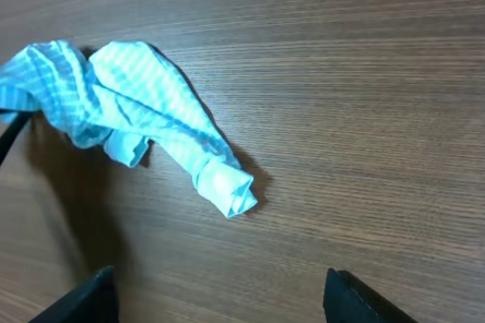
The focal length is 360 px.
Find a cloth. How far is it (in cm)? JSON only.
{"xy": [116, 97], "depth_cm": 32.5}
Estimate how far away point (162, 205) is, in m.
0.334
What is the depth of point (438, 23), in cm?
23.7
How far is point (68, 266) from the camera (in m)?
0.388
